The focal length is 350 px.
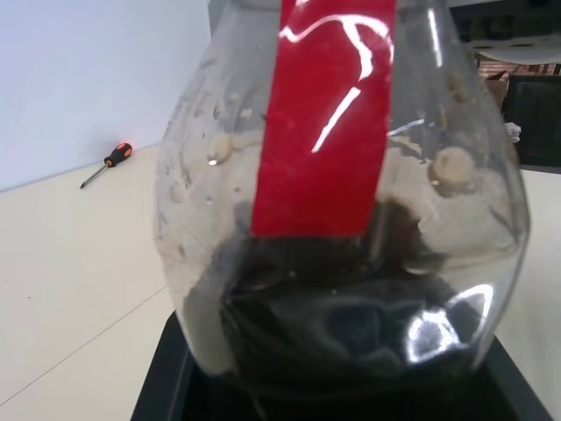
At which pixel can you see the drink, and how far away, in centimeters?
(351, 325), 6.4 centimeters

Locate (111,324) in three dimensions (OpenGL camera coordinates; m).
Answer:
(-0.128, -0.086, -0.260)

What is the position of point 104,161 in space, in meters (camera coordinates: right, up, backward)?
(-0.320, 0.091, -0.626)

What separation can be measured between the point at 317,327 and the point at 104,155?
711 millimetres

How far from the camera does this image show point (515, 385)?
0.214ft

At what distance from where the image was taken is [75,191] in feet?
1.691

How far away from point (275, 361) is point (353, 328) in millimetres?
15

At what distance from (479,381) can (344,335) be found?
0.098 feet

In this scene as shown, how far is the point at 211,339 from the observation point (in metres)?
0.063

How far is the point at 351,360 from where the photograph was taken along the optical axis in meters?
0.061

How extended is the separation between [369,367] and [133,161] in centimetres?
65.2

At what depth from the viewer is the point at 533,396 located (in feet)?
0.220

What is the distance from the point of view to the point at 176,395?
6.2 centimetres

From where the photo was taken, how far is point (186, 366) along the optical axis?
0.211ft

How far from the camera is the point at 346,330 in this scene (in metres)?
0.063

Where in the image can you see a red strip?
[320, 115]
